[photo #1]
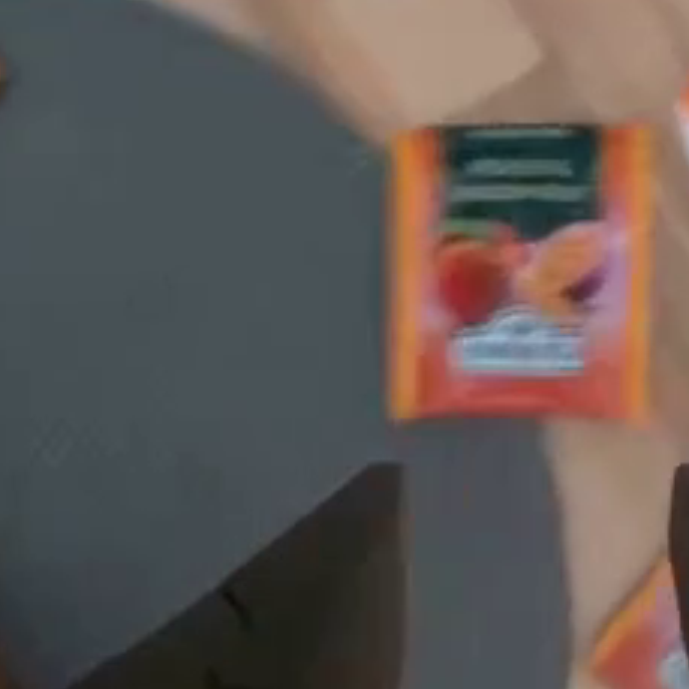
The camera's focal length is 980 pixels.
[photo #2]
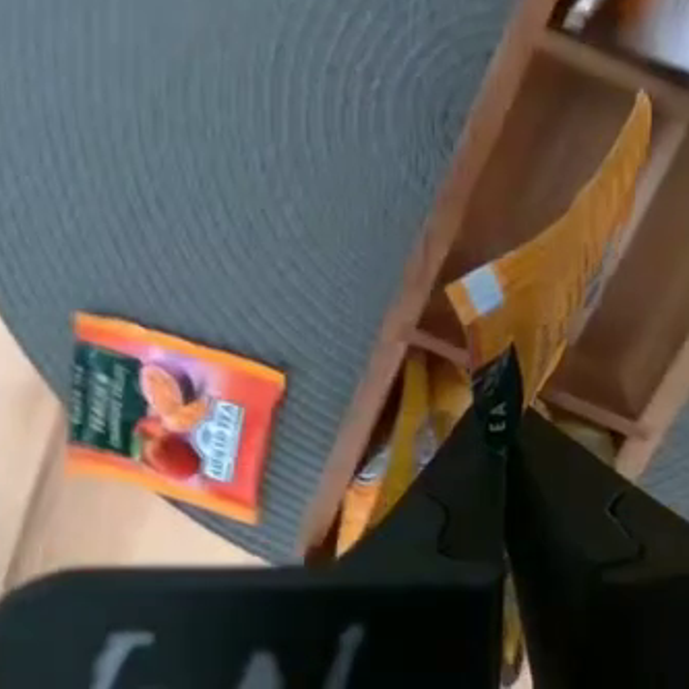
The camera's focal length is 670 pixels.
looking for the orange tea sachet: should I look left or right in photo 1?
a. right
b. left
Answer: a
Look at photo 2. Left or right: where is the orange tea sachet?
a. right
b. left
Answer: b
